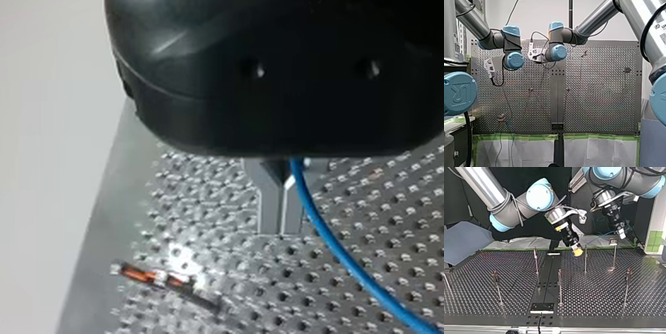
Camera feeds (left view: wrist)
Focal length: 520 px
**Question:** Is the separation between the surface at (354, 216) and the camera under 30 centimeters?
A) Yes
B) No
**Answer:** B

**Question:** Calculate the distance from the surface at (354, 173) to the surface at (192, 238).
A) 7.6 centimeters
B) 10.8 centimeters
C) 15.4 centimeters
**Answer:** C

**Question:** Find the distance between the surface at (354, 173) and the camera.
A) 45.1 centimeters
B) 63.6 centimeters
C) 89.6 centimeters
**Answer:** A

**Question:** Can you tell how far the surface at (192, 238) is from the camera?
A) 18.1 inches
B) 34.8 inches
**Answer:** A

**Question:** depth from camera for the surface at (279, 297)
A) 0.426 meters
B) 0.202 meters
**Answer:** A

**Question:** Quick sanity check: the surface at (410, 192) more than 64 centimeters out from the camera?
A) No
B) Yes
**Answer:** A

